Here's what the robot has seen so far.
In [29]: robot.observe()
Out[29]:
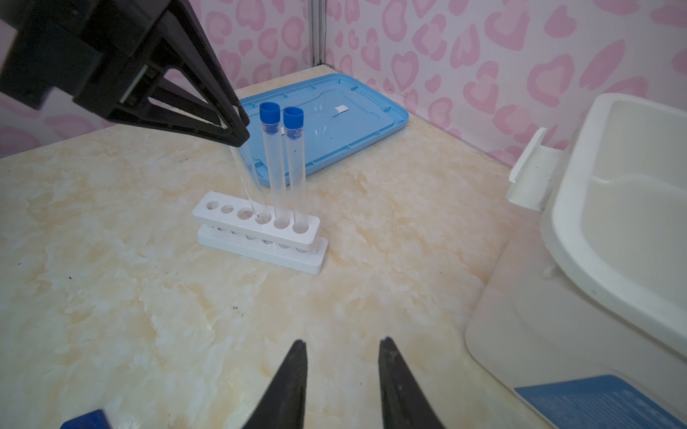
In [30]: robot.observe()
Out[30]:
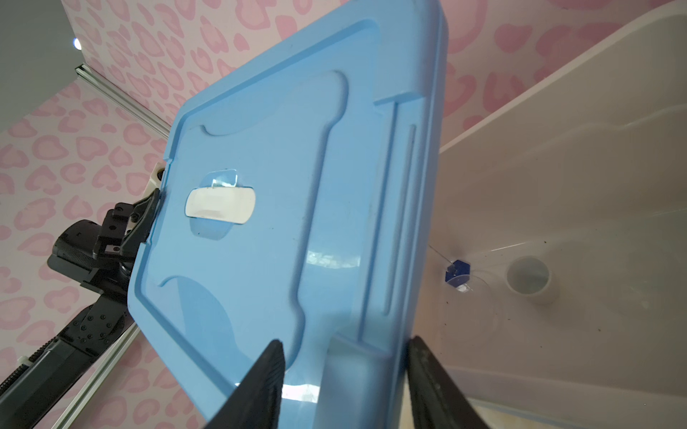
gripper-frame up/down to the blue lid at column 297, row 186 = 0.040 metres up
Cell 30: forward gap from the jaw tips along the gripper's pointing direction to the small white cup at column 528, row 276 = 0.147 metres
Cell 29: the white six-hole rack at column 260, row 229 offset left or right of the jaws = 0.084 metres to the left
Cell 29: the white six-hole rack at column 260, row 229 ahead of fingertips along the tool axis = 0.162 metres
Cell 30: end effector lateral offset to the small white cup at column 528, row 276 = 0.211 metres to the right
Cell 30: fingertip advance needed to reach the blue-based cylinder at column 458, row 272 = 0.233 metres
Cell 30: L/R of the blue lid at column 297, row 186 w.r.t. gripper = Left
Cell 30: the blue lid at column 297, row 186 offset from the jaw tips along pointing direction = 0.066 metres
